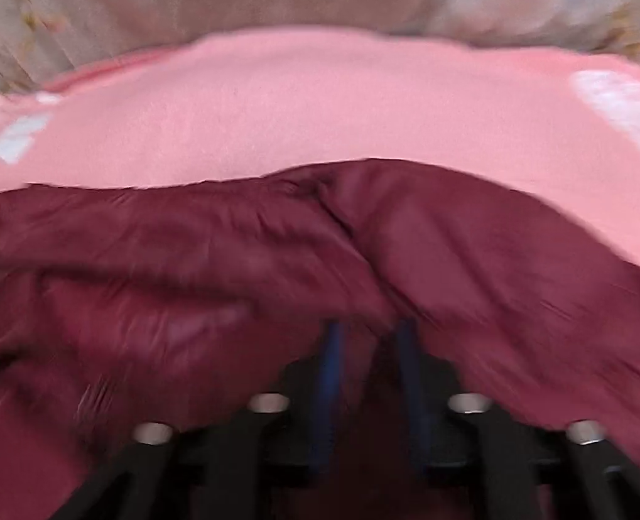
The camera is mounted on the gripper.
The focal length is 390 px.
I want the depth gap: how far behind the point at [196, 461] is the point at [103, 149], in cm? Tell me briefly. Around 16.7 centimetres deeper.
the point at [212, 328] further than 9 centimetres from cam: Yes
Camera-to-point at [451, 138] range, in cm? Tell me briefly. 20.2 centimetres, roughly.
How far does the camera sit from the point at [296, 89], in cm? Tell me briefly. Maybe 23.1 centimetres.
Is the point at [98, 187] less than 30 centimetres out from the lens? Yes
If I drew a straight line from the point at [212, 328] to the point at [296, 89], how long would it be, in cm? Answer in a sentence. The distance is about 16.1 centimetres.
